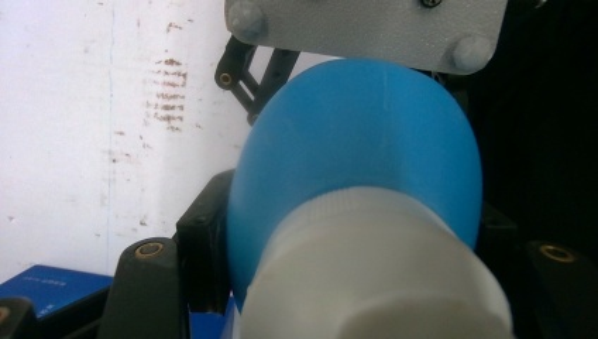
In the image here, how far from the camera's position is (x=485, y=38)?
69 mm

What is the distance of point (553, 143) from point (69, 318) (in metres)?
0.395

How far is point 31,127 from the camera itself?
0.327 metres

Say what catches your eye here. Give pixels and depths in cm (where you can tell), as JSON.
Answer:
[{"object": "white cap", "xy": [374, 276]}, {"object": "blue shoulder", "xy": [358, 134], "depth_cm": 7.3}]

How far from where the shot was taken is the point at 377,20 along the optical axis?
0.229 ft

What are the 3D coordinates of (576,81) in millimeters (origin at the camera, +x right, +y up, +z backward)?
(276, 88, -304)

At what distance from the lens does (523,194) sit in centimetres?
32.2

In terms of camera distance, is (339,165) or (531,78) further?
(531,78)

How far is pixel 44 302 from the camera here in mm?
310

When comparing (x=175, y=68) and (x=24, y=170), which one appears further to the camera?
(x=24, y=170)

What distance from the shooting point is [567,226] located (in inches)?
11.68

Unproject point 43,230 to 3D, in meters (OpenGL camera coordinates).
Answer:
(-0.301, -0.072, -0.357)

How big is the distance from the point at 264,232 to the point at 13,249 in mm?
446

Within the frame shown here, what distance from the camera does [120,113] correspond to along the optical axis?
0.321 meters

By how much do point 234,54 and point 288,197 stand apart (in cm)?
8.0

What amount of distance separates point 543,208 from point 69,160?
1.661 feet

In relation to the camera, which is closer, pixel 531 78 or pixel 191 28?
pixel 191 28

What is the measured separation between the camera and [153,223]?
0.350 meters
